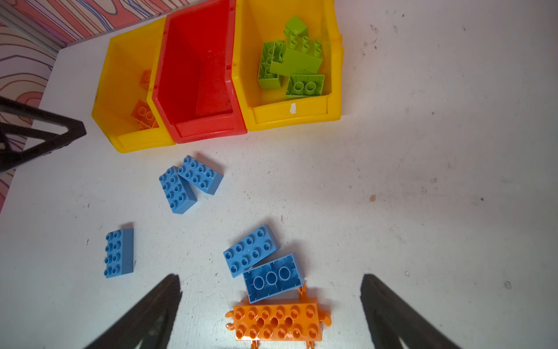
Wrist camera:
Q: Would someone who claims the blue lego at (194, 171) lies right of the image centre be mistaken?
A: yes
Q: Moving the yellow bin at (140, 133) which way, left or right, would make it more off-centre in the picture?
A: left
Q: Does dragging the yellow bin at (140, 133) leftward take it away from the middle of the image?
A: yes
